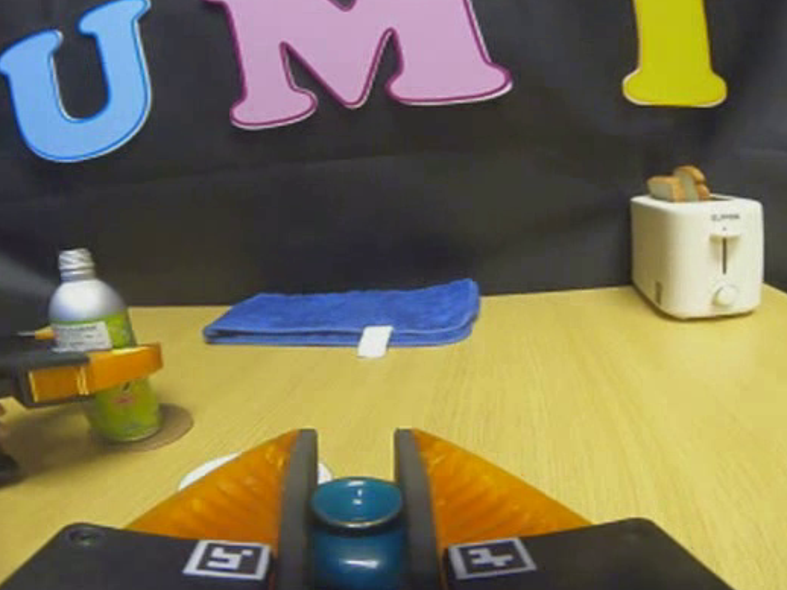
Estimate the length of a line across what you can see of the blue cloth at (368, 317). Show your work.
Actual span ≈ 37.2 cm
Edge pixels: (205, 330), (478, 310)
Span in the image = √((478 − 205)² + (330 − 310)²) = 274 px
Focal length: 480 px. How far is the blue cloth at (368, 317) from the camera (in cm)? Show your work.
Depth = focal length × actual span ÷ span in the image = 480 × 37.2 ÷ 274 = 65.2 cm
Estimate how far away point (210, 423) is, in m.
0.41
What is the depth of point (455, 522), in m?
0.09
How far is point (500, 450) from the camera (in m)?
0.31
